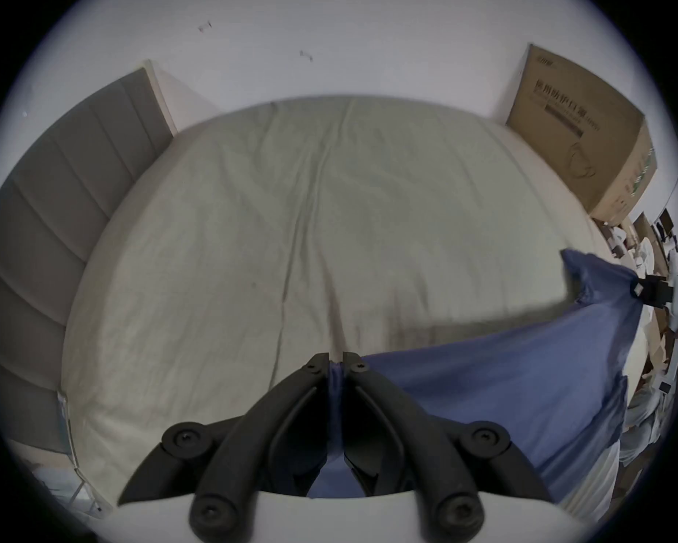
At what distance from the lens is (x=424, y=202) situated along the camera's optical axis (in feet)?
0.917

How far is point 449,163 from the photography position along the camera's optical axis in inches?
13.48

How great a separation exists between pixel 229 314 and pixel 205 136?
0.603 m

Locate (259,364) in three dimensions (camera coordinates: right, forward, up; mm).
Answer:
(-76, 176, -89)

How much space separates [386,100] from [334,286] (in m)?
0.730

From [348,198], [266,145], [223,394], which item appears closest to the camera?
[223,394]

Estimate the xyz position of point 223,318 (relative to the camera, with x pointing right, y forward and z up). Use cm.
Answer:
(-12.4, 19.8, -5.0)

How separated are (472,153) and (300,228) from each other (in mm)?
446

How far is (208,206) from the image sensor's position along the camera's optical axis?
285 mm

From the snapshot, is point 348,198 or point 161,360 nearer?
point 161,360

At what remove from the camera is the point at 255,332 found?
19.2 cm

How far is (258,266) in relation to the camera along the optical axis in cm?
22.9

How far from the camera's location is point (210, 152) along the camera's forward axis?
390mm

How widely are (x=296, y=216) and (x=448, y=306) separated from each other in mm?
216

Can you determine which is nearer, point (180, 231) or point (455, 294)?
point (455, 294)

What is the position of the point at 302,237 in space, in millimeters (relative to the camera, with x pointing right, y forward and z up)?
(-44, 248, 41)

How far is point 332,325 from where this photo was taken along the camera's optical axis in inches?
7.73

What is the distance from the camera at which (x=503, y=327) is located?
0.189m

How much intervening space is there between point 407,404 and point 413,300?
15.5 cm

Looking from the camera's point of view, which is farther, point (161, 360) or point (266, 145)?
point (266, 145)

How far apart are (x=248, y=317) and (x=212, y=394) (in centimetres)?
9.2

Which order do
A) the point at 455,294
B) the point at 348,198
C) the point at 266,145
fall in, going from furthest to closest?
the point at 266,145
the point at 348,198
the point at 455,294

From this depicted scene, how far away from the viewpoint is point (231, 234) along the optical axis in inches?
9.95
